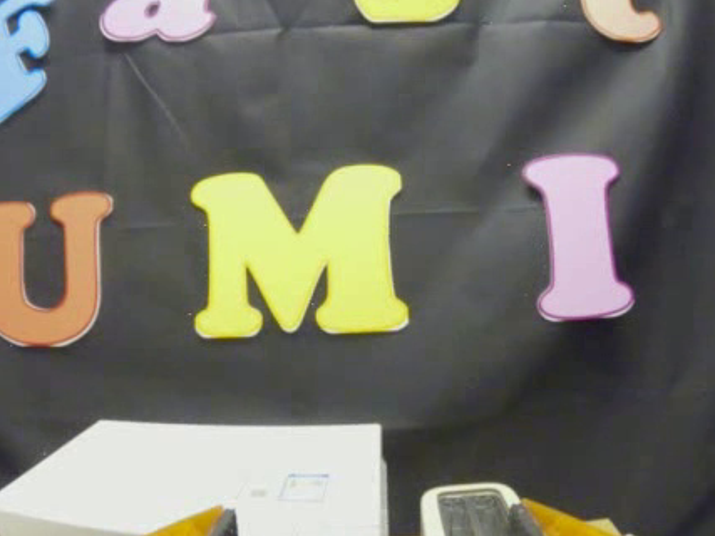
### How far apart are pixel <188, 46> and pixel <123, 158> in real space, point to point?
261 millimetres

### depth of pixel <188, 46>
866 millimetres

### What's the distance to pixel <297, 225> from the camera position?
892 millimetres

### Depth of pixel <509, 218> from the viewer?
869 millimetres

